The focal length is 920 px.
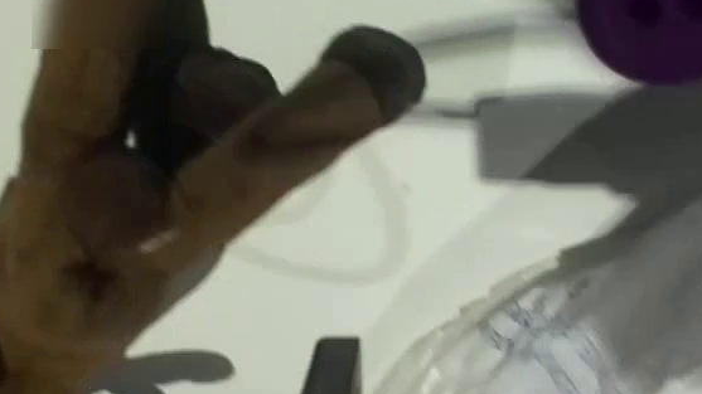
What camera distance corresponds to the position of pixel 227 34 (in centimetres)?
30.5

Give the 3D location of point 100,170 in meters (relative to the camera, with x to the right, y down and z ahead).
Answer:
(-0.066, -0.007, 0.254)

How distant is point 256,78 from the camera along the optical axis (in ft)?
0.982

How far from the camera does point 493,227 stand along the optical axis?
31.9cm

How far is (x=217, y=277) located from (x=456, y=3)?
0.466 ft

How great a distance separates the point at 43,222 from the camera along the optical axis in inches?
10.03

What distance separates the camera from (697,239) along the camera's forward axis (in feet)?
0.824

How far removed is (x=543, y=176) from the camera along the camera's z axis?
306 millimetres

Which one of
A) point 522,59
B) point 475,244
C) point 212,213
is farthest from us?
point 475,244

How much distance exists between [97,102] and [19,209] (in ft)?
0.118

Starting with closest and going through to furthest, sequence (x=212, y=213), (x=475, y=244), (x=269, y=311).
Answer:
1. (x=212, y=213)
2. (x=475, y=244)
3. (x=269, y=311)

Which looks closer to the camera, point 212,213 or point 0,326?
point 212,213

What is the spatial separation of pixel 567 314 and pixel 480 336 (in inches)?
1.44

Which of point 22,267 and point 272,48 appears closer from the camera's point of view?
point 22,267

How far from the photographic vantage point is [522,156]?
304 mm

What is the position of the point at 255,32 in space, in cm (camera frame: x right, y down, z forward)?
(-3.0, -5.2, 30.3)

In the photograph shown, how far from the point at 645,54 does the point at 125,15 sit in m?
0.139

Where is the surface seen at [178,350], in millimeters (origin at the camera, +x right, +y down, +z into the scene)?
(-69, 62, 379)

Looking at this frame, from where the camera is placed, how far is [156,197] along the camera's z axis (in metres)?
0.257

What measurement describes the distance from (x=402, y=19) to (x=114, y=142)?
0.095 metres

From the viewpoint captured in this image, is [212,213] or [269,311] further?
[269,311]

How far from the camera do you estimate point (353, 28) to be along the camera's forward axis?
0.965 ft

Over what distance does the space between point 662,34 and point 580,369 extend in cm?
10.9
